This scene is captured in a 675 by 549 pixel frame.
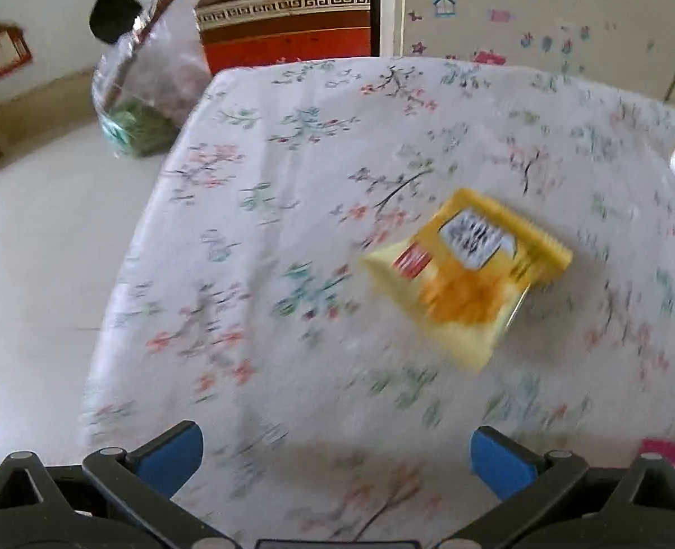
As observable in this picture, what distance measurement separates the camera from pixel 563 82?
288mm

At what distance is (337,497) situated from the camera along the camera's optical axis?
0.138 m

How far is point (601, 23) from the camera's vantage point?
0.249 metres

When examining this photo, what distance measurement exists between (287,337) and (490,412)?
0.297 ft

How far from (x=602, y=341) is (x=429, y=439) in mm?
97

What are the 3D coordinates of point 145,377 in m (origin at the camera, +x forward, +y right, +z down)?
(0.170, -0.087, 0.044)

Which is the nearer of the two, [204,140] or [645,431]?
[645,431]

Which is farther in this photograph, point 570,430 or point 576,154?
point 576,154

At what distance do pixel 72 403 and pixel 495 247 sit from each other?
1.774 feet

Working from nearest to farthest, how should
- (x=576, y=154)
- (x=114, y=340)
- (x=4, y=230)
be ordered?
(x=114, y=340)
(x=576, y=154)
(x=4, y=230)

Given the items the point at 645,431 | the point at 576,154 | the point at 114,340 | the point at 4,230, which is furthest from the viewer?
the point at 4,230

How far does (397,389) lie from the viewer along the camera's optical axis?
161mm

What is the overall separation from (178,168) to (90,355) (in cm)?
38.6

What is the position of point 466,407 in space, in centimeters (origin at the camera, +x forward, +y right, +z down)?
(15.5, 5.2, 5.2)

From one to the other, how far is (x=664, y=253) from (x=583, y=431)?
0.433 ft

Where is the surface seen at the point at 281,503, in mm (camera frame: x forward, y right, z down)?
(138, -21, 84)

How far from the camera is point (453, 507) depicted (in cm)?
13.3

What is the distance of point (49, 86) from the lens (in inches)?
29.70

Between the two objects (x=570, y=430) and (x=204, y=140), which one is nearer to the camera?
(x=570, y=430)

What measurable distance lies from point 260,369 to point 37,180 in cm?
87.2

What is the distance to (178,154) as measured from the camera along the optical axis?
0.841 ft

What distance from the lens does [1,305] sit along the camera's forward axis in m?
0.556

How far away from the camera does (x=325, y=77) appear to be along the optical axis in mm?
294
